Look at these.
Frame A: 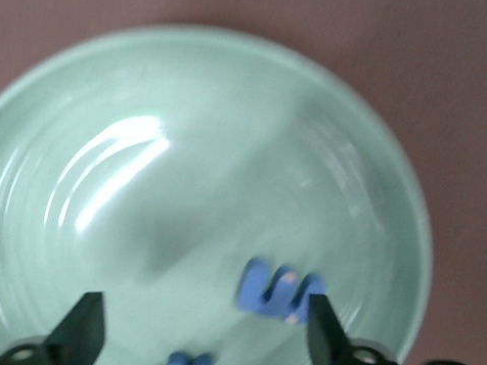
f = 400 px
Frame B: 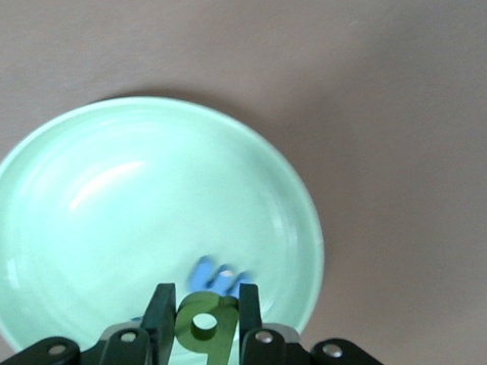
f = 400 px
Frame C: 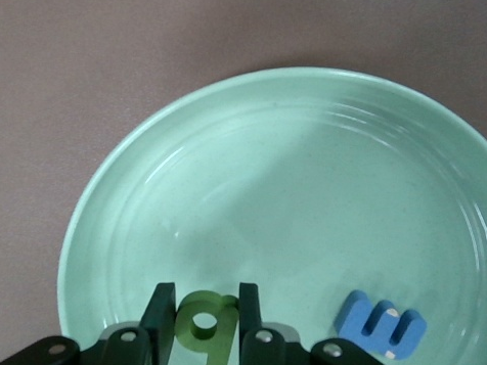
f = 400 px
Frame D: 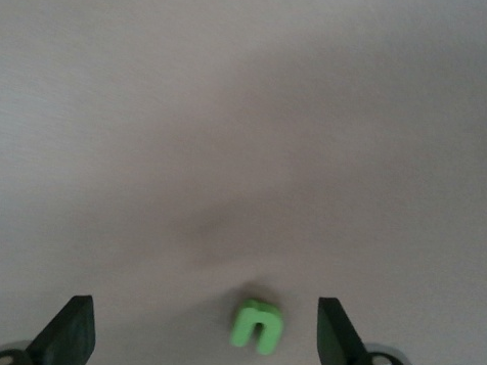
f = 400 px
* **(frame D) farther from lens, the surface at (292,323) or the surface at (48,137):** The surface at (292,323).
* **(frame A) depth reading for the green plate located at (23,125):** 154 millimeters.
